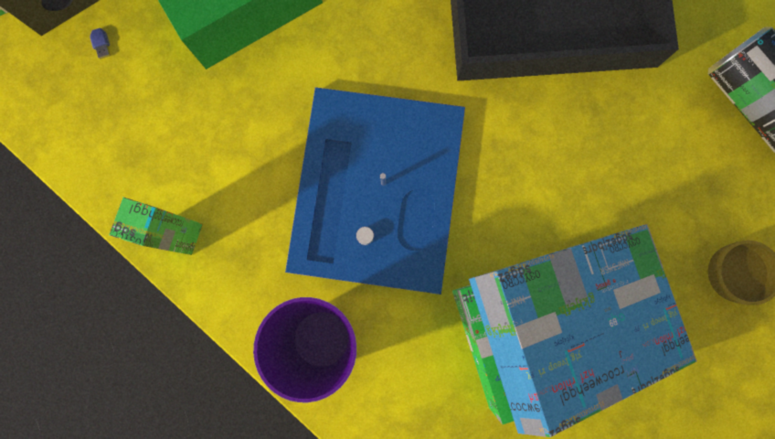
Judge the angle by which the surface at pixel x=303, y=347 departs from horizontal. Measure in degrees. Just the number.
0

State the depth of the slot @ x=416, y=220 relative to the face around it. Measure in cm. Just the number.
0.3

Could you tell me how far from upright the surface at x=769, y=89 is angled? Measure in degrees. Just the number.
51

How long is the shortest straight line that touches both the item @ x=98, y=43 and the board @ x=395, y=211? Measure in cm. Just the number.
22.4

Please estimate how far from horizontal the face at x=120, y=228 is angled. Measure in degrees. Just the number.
0

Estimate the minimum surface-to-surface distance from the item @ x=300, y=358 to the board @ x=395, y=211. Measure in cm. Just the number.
2.9

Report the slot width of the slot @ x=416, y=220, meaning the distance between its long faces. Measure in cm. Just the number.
3.4

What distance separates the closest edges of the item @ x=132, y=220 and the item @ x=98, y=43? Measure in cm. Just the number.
18.8

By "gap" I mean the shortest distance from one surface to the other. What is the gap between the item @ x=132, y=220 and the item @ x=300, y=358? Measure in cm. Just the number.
11.6

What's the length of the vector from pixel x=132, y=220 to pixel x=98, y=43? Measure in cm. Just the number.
25.0

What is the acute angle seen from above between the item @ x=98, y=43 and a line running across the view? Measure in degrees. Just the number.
72

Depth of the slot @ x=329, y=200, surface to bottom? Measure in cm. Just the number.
0.6

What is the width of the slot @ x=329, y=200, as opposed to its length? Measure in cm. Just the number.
2.7

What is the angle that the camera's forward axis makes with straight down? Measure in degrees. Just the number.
7

